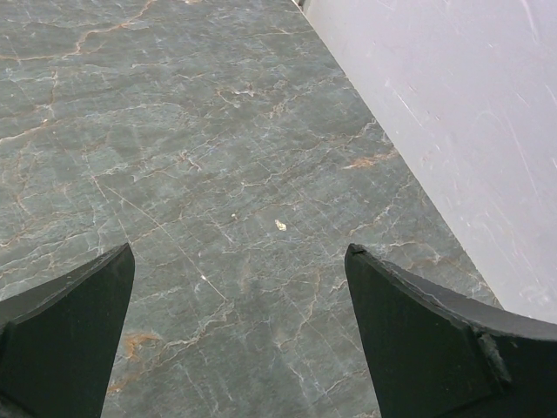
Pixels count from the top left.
- Compared with point x=234, y=270, is point x=486, y=27 farther from the camera? Reply YES or NO.
- YES
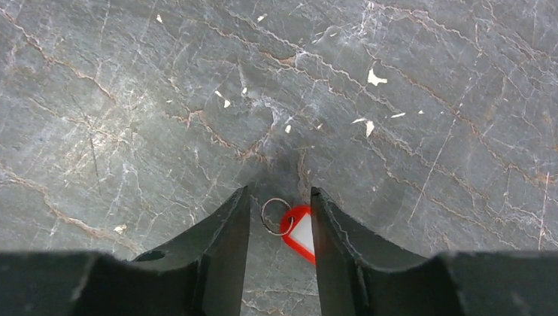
- Compared with point x=150, y=180, is point x=553, y=165 farther from the camera? Reply YES or NO.
- YES
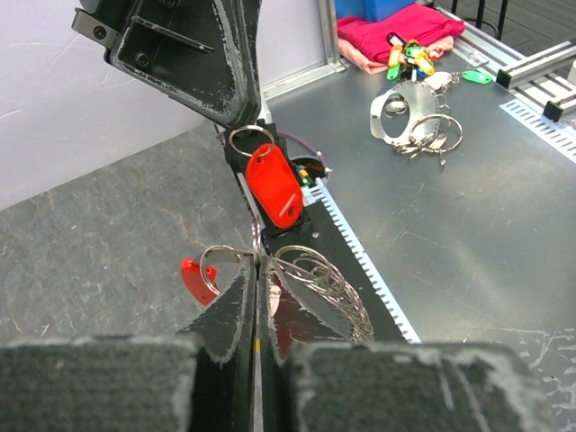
- Compared with point x=552, y=401, is point x=22, y=324 farther from the camera? Reply YES or NO.
- YES
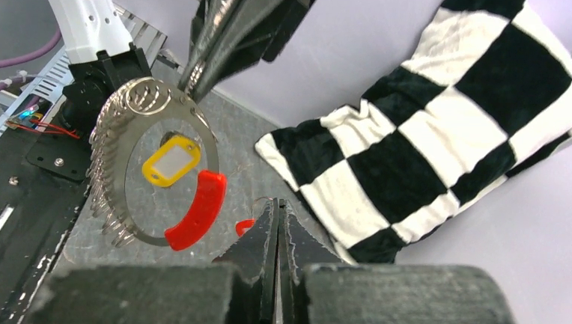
- Compared with point x=58, y=198, is point x=442, y=131 farther from the camera? Reply YES or NO.
- YES
